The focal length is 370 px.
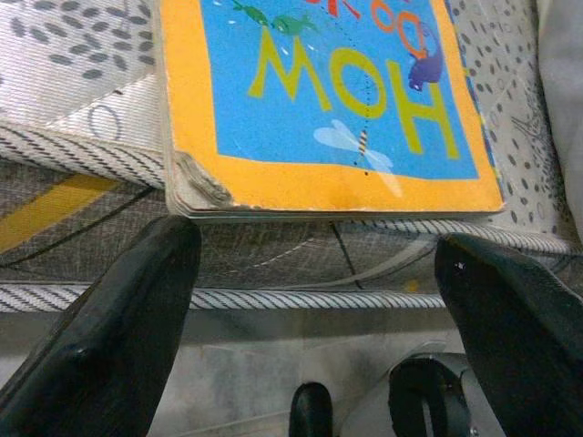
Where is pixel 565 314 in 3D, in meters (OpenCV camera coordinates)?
(0.045, 0.016, 0.063)

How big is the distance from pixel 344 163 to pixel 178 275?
86 millimetres

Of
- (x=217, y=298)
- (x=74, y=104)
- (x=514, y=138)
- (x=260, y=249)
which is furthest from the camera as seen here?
(x=514, y=138)

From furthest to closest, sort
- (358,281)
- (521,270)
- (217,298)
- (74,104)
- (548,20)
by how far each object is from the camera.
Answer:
(548,20) > (358,281) > (217,298) > (74,104) > (521,270)

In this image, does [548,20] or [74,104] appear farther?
[548,20]

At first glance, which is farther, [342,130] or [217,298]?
[217,298]

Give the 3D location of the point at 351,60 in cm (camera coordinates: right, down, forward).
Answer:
(2.3, -6.9, 16.2)

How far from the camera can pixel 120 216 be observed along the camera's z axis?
0.117 metres

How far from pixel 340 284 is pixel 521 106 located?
187mm

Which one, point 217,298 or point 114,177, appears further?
point 217,298

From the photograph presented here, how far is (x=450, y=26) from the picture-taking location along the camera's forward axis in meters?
0.213

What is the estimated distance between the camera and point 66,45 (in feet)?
0.363

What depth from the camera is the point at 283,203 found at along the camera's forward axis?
0.127m

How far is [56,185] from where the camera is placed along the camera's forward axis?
0.108 m

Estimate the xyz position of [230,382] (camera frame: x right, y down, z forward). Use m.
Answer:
(-0.103, 0.248, 0.558)

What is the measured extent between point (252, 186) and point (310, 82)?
5.4cm

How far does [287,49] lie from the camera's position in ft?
0.474

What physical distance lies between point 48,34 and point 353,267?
0.144 metres

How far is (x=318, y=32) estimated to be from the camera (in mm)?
156

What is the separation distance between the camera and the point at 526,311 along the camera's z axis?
0.218 ft

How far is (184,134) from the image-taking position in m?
0.114

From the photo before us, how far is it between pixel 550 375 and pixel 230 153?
0.099 metres

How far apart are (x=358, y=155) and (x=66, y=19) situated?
4.28 inches
